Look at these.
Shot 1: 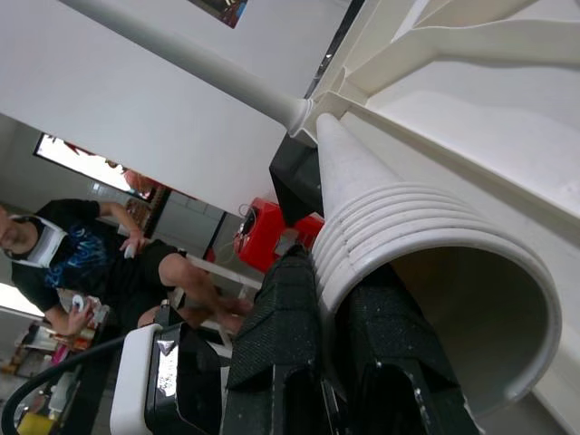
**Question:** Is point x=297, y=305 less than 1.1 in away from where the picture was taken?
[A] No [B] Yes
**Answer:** A

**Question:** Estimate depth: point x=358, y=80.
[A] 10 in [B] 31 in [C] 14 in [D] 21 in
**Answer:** C

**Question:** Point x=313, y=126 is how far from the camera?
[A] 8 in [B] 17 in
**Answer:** B

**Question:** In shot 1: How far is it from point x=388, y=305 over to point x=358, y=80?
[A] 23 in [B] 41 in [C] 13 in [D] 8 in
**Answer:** C

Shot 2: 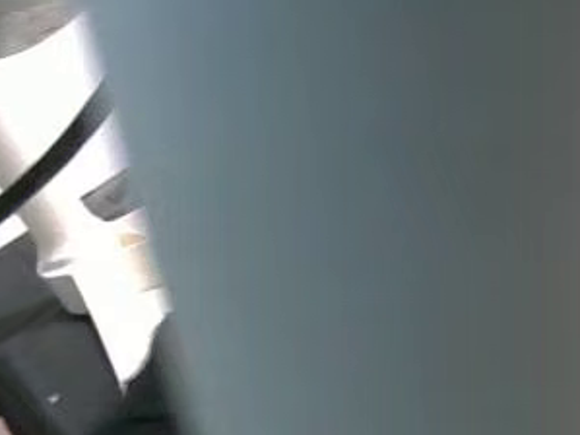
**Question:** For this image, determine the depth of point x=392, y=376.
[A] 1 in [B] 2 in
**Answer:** B

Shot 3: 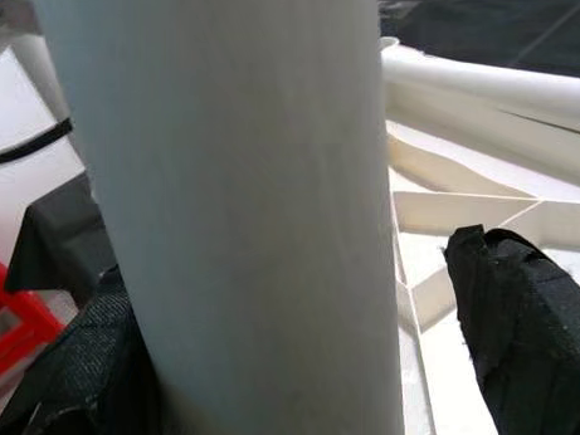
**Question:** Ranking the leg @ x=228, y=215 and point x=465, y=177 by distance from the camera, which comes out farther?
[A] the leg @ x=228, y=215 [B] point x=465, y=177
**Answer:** B

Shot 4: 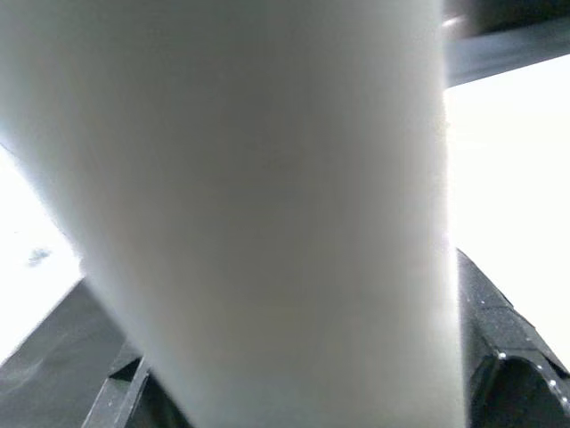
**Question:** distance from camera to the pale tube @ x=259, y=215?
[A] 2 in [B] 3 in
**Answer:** A

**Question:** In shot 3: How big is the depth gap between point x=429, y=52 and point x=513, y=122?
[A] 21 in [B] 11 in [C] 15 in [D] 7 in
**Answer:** B

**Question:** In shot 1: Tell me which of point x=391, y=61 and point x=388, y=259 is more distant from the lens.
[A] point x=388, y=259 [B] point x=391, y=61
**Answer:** B

